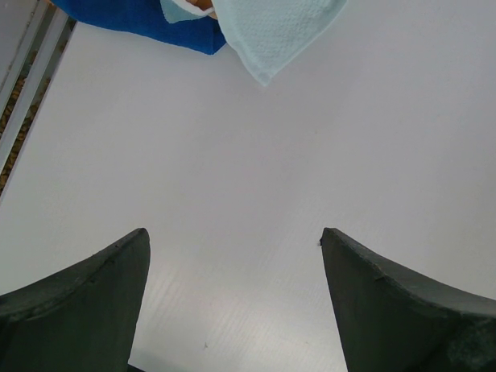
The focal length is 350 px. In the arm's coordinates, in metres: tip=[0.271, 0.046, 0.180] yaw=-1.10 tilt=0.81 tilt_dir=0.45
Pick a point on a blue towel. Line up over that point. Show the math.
Blue towel: pixel (134, 16)
Where the gripper would land: (233, 201)
Error right in the image ≈ -0.081 m
Error up in the image ≈ 0.156 m
Image right, in the arm's axes = (cos(yaw), sin(yaw)) = (cos(-1.10), sin(-1.10)) = (0.454, -0.891)
Image up, in the arm's axes = (-sin(yaw), cos(yaw)) = (0.891, 0.454)
Move = error right × image right + error up × image up = -0.081 × (0.454, -0.891) + 0.156 × (0.891, 0.454) = (0.102, 0.143) m
Goal = tip + move = (0.271, 0.046) + (0.102, 0.143) = (0.373, 0.189) m
Length of the move = √(0.102² + 0.143²) = 0.176 m
Lined up already (within 0.02 m)? 0.176 ≥ 0.02, so no
